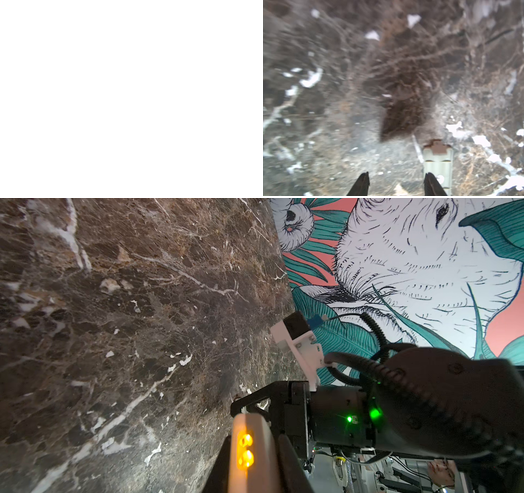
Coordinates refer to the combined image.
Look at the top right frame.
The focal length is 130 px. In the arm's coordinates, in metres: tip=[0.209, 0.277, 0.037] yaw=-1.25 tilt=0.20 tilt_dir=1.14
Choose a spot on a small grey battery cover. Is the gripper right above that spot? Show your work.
Small grey battery cover: pixel (437, 160)
Where the gripper would land: (398, 153)
Gap right in the picture ≈ 0.034 m
Gap up in the picture ≈ -0.004 m
Picture right, in the arm's axes = (cos(yaw), sin(yaw)) = (cos(-1.25), sin(-1.25)) = (0.315, -0.949)
Picture up, in the arm's axes = (-sin(yaw), cos(yaw)) = (0.949, 0.315)
Move = gap right × picture right + gap up × picture up = 0.034 × (0.315, -0.949) + (-0.004) × (0.949, 0.315) = (0.007, -0.034) m
New position = tip + move = (0.209, 0.277) + (0.007, -0.034) = (0.216, 0.243) m
Length of the move = √(0.007² + (-0.034)²) = 0.035 m
Lined up (within 0.02 m)? 0.035 ≥ 0.02, so no
